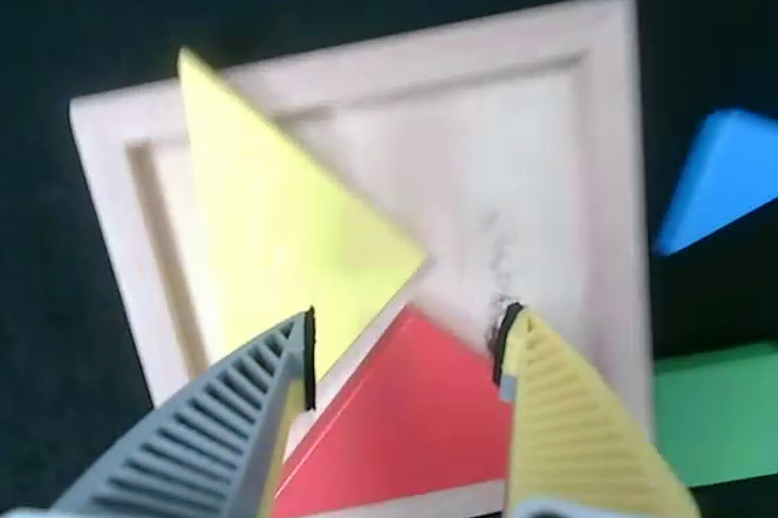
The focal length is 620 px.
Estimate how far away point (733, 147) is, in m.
0.156
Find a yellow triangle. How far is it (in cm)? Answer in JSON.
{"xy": [297, 244], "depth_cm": 15.6}
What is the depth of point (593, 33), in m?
0.147
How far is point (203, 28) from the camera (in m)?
0.147
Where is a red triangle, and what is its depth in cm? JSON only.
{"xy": [415, 424], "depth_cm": 16.8}
